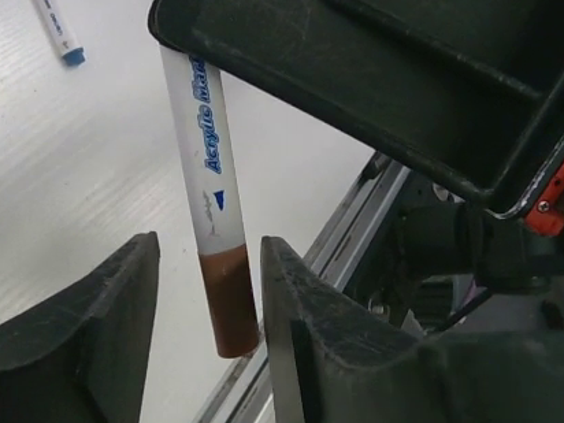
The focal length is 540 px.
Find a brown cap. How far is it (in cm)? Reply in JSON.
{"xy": [230, 304], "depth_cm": 13.3}
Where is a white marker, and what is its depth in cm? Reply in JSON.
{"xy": [63, 37], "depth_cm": 29.4}
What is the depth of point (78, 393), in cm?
7.3
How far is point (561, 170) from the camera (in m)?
0.10
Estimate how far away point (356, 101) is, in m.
0.12
